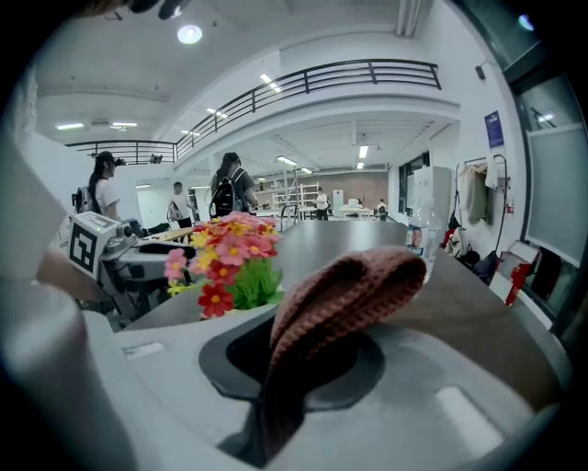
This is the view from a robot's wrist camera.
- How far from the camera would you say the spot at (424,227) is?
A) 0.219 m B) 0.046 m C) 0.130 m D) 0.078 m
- A
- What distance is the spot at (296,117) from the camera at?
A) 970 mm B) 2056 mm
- B
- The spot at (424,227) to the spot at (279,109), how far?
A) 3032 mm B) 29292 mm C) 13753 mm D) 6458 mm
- A
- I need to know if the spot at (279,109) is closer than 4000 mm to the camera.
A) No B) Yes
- B
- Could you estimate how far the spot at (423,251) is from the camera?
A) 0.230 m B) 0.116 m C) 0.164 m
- A
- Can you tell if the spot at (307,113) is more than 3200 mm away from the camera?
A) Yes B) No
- B
